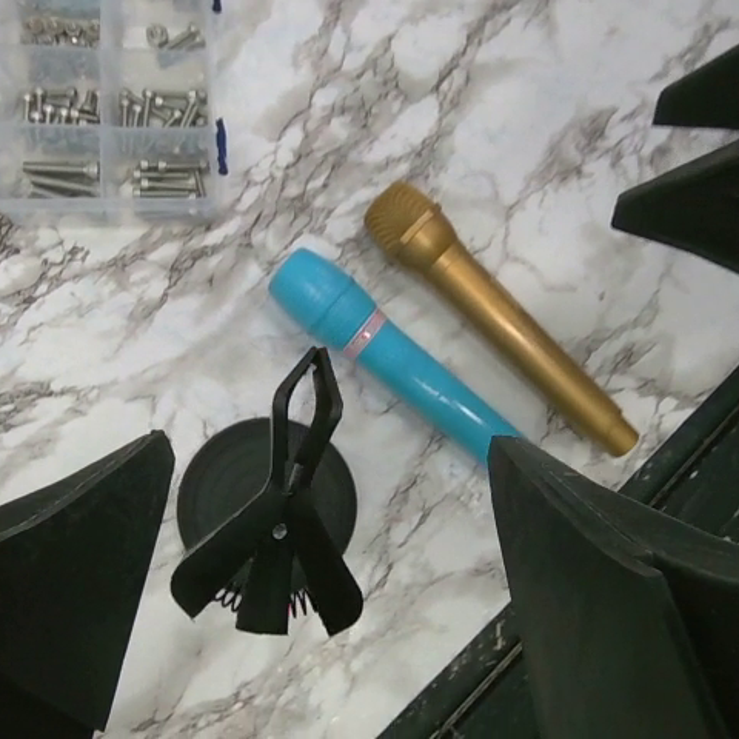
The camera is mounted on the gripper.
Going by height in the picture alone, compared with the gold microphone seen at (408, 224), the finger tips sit lower.
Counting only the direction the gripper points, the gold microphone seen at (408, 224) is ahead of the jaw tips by 23.1cm.
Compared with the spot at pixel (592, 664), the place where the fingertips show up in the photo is higher.
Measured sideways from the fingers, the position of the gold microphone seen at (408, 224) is 3.7cm to the right.
